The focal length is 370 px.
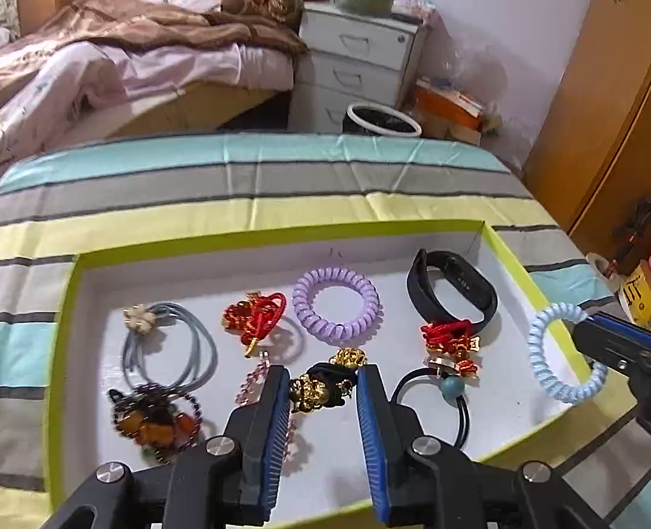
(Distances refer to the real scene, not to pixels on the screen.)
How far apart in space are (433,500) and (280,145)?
0.338 meters

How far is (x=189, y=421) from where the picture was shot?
0.146 metres

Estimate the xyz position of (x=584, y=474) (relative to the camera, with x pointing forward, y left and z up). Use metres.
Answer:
(0.156, -0.161, -0.127)

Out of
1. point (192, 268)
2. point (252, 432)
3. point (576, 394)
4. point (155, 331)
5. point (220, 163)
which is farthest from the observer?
point (220, 163)

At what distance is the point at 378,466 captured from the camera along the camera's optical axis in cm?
7.4

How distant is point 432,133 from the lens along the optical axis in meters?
1.387

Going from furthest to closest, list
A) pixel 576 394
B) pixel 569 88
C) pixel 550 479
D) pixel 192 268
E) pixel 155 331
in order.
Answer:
pixel 569 88
pixel 192 268
pixel 155 331
pixel 576 394
pixel 550 479

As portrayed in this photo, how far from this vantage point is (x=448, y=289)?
0.245 meters

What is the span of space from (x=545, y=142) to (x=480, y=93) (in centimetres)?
36.6

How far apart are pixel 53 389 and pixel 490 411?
0.736 feet

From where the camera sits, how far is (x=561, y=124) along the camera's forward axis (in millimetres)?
1111

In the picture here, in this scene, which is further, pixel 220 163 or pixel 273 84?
pixel 273 84

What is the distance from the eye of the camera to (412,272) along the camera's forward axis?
0.756ft

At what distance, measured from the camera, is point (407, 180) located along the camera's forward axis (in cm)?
34.4

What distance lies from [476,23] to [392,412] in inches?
65.77

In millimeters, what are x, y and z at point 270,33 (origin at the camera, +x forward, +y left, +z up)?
(1039, 181, 773)

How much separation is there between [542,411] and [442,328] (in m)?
0.089

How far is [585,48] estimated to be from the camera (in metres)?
0.950

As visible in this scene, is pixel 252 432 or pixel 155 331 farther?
pixel 155 331

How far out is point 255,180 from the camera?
303 millimetres

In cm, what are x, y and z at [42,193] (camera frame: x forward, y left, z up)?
(25.2, 25.3, 6.7)

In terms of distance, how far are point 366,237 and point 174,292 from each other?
0.409 ft
